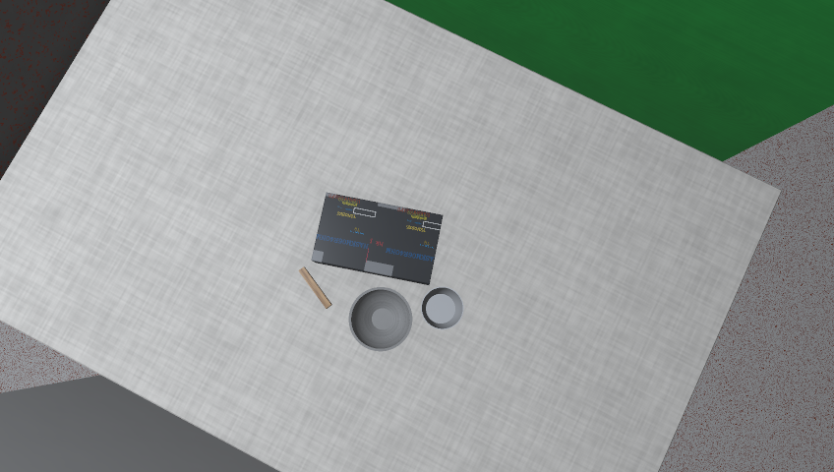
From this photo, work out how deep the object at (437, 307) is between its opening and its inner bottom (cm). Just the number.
6
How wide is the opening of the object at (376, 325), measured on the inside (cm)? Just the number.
8
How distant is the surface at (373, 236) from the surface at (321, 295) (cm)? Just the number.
11
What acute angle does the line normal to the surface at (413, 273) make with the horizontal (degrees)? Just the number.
89
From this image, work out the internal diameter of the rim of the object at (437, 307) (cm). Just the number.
5
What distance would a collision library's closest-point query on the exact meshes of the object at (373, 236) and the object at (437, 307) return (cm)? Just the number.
1
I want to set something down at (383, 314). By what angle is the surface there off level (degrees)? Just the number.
1
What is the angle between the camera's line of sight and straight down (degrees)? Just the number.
8
